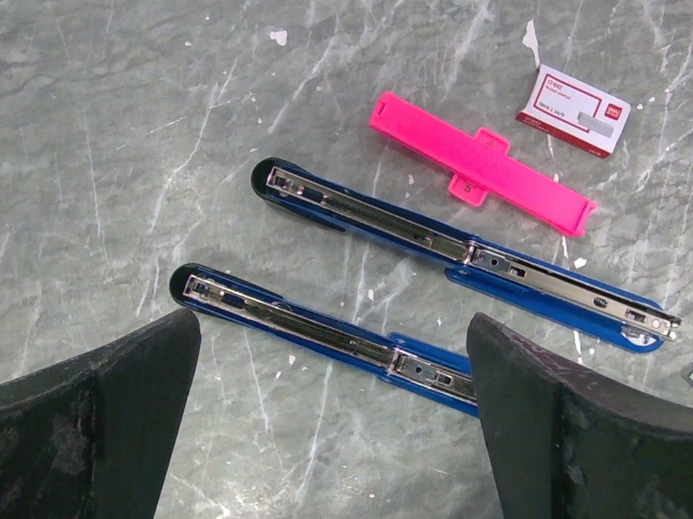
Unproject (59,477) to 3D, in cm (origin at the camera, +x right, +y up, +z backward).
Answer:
(-4.9, -3.7, -7.8)

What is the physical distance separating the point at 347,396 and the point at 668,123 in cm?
29.5

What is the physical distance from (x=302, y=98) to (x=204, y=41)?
3.15 inches

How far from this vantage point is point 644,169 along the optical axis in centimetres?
32.3

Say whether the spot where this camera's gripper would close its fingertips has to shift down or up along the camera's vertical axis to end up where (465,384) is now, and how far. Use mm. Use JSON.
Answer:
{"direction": "down", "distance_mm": 57}

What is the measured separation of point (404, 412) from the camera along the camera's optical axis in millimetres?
305

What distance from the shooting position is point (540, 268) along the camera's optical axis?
28.9 cm

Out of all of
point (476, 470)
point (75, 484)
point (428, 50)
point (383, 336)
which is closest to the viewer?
point (75, 484)

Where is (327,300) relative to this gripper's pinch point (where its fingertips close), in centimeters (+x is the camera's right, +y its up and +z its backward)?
(-0.8, -0.9, -16.1)

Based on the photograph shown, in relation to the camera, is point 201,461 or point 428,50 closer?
point 201,461

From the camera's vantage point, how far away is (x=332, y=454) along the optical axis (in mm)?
301

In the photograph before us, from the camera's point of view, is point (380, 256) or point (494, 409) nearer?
point (494, 409)

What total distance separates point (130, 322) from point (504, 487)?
0.868ft

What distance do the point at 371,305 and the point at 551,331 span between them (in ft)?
0.402

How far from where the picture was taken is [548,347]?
0.311m

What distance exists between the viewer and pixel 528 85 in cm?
32.7

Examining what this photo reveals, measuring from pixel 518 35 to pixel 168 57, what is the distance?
0.246m

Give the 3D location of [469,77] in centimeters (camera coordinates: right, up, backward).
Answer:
(8.6, 12.8, -32.6)

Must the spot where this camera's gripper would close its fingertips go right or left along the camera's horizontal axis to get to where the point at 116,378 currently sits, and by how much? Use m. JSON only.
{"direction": "left", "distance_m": 0.043}

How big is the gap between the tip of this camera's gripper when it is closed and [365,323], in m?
0.163

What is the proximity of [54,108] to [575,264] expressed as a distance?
37.1 cm

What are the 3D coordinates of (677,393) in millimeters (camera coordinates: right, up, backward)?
(224, -90, -310)

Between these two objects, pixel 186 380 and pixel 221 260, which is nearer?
pixel 186 380

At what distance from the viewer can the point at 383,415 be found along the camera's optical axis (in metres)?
0.304

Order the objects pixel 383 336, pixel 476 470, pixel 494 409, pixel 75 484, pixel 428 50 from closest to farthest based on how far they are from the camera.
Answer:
pixel 75 484, pixel 494 409, pixel 383 336, pixel 476 470, pixel 428 50

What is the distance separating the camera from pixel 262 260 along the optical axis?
312mm

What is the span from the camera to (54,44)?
322 millimetres
